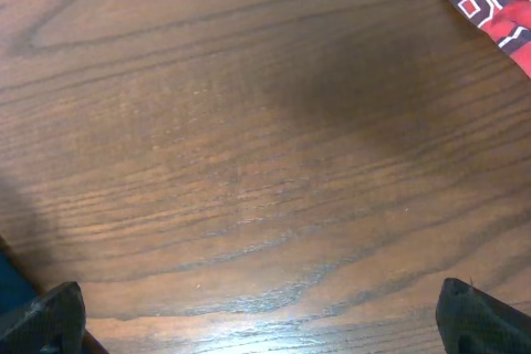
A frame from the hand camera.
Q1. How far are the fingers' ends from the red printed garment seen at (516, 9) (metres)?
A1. approximately 0.22 m

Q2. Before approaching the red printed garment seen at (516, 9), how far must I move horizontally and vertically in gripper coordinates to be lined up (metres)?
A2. right: 0.14 m; up: 0.07 m

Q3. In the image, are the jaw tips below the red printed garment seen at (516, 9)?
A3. yes

